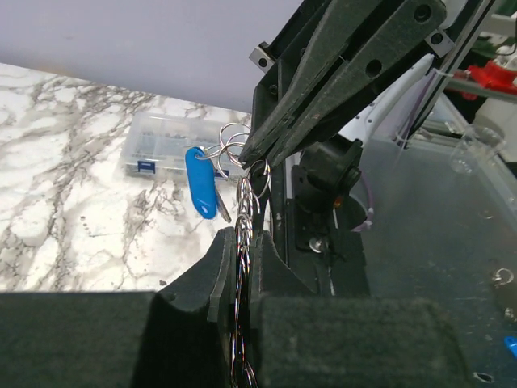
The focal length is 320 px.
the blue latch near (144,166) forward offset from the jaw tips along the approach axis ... 27.5 centimeters
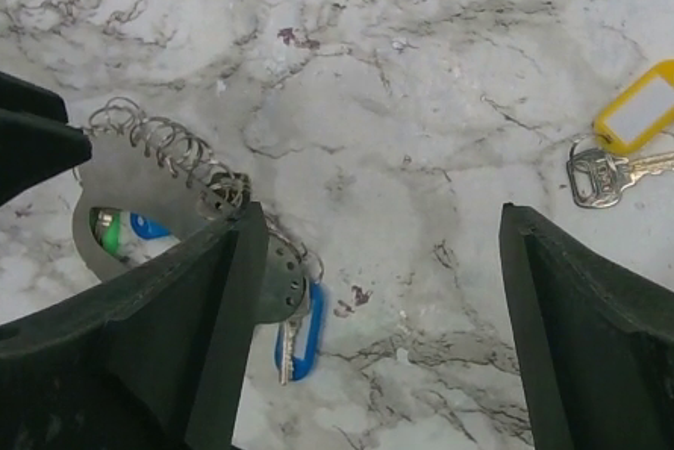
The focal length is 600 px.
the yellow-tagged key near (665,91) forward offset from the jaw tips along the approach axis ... 9.3 centimeters
